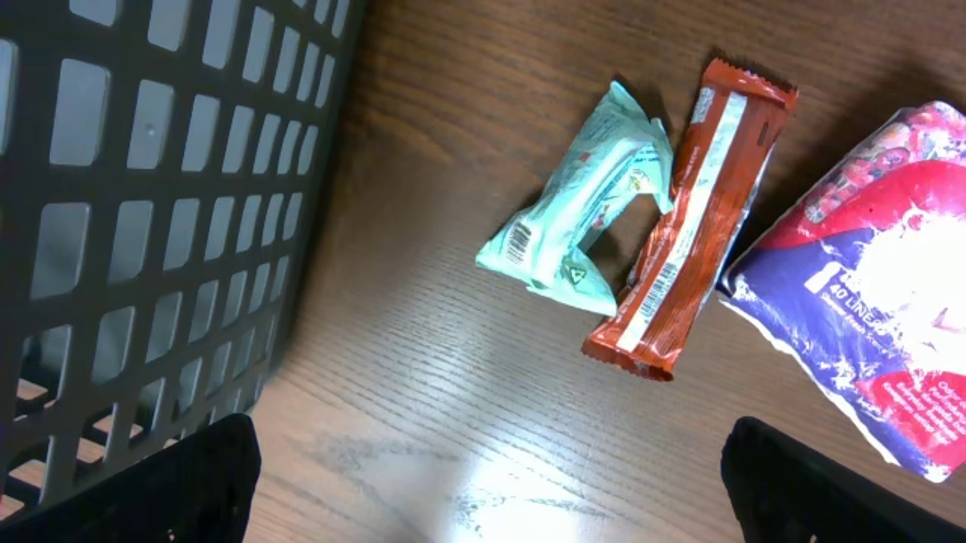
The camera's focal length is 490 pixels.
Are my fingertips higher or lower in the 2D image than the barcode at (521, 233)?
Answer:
lower
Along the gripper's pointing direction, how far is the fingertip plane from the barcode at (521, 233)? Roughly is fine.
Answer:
0.17 m
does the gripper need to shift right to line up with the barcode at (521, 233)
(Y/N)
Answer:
Y
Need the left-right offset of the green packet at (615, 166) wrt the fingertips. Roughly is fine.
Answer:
right 0.06 m
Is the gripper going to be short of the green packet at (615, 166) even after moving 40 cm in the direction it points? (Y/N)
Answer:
N
